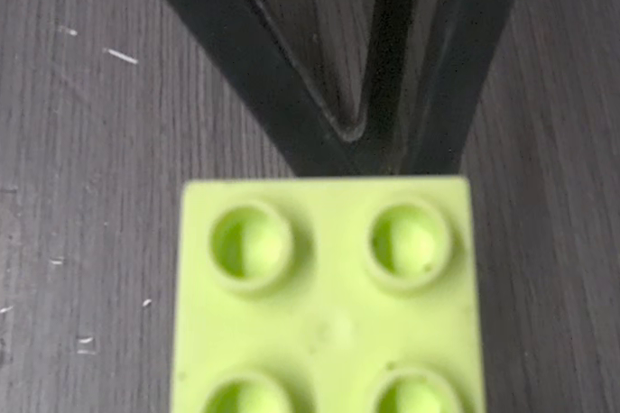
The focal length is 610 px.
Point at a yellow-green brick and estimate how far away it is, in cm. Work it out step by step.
Pixel: (328, 408)
Edges: (175, 346), (479, 341)
Apparent size = sqrt((479 - 175)^2 + (346 - 341)^2) = 304 px
Physical size ≈ 3.5 cm
Distance from the camera = focal length * physical size / apparent size = 610 * 3.5 / 304 = 7.0 cm
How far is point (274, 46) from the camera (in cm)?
10.0
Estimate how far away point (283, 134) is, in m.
0.111
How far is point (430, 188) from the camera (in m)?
0.074
